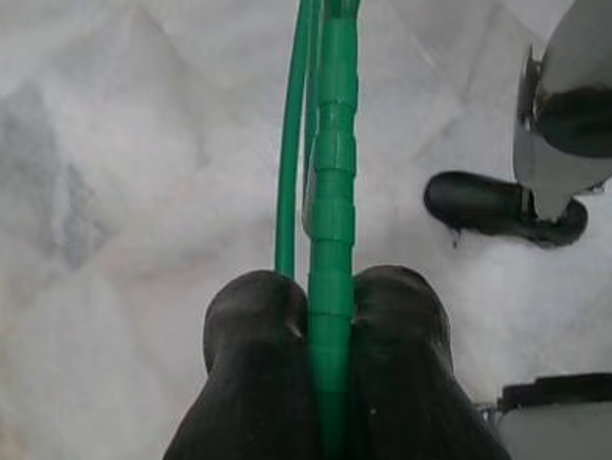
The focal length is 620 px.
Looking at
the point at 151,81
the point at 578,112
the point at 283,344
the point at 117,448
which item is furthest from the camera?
the point at 151,81

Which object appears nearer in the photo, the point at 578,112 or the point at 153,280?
the point at 578,112

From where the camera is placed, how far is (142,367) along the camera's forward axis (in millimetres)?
728

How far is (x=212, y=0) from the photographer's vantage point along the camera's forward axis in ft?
2.749

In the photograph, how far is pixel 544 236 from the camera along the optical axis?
73.8cm

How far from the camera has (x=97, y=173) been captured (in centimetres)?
78.0

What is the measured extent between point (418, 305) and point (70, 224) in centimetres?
74.8

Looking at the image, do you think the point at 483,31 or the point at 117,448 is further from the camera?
the point at 483,31

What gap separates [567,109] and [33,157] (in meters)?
0.630

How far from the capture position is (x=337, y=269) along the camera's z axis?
0.084 m

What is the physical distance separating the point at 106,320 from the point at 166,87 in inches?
12.12

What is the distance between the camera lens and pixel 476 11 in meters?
0.837

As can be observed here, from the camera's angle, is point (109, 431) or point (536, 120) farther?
point (109, 431)

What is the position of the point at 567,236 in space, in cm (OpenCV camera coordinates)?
(30.4, 1.0, 73.8)

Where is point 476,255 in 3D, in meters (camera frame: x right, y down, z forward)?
(0.205, 0.033, 0.760)

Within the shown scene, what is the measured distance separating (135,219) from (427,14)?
1.511 ft

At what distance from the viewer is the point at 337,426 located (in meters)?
0.070

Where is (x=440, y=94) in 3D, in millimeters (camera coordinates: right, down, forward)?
(170, -170, 811)

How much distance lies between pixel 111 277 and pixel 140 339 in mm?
85

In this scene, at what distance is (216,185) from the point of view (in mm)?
779

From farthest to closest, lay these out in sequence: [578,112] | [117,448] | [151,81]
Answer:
[151,81] → [117,448] → [578,112]

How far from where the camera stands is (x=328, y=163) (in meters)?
0.087

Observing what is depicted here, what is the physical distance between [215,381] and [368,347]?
1.8cm
